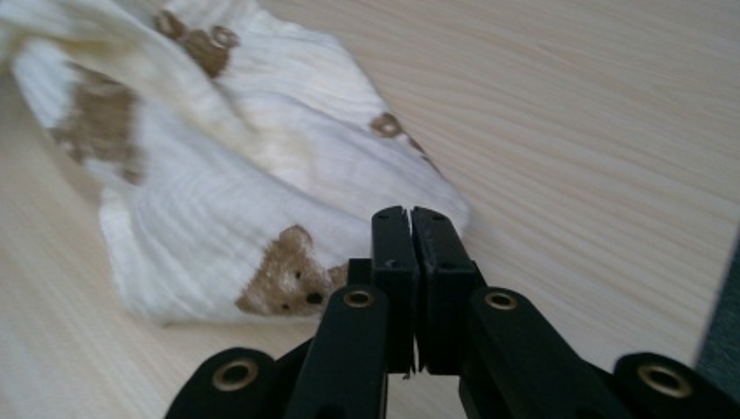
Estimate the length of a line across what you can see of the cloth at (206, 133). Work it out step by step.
Real size ≈ 15.2 cm
Edge pixels: (103, 188), (351, 59)
Size in pixels = √((351 - 103)² + (188 - 59)²) = 280 px
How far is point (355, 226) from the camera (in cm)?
11.7
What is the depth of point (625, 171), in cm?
19.0
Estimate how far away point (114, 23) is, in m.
0.189
